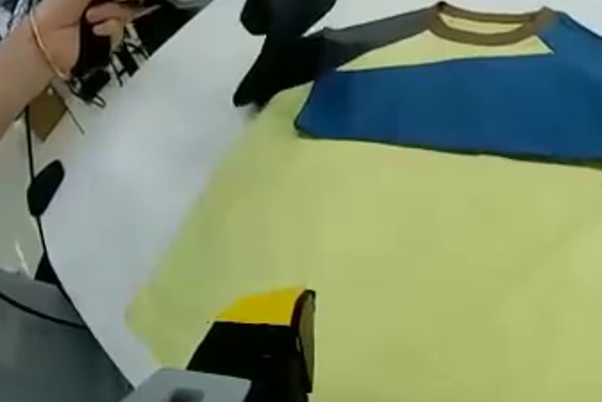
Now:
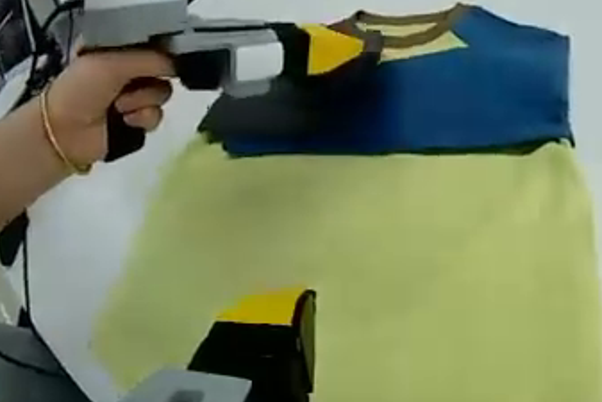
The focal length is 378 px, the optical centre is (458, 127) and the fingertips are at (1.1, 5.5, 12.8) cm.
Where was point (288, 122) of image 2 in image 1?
[365, 108]
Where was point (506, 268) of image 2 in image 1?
[586, 282]
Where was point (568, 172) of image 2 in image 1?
out of view
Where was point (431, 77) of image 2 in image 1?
[516, 80]
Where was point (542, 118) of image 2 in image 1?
out of view
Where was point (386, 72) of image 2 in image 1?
[469, 68]
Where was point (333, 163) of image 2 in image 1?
[411, 156]
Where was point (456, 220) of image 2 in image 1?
[533, 228]
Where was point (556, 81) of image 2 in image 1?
out of view
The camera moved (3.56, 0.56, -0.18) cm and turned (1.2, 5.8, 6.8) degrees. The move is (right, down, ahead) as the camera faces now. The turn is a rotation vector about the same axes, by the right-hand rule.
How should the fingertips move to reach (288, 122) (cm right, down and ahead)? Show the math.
Match in image 1: (365, 108)
Lens distortion: too large to triangulate
Estimated depth ≈ 30.1 cm
Right of the camera ≈ -14.6 cm
Down from the camera ≈ -0.4 cm
From the fingertips = (right, down, depth) - fingertips = (-14.6, -0.4, 30.1) - (1.1, 5.5, 12.8) = (-15.7, -5.9, 17.3) cm
Would the fingertips close on that exact spot? no
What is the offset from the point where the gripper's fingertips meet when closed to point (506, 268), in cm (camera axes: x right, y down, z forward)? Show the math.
Match in image 1: (586, 282)
Lens distortion: too large to triangulate
Estimated depth ≈ 19.9 cm
Right of the camera ≈ 2.7 cm
Down from the camera ≈ 7.9 cm
From the fingertips = (right, down, depth) - fingertips = (2.7, 7.9, 19.9) - (1.1, 5.5, 12.8) = (1.6, 2.4, 7.1) cm
Would the fingertips close on that exact spot? no
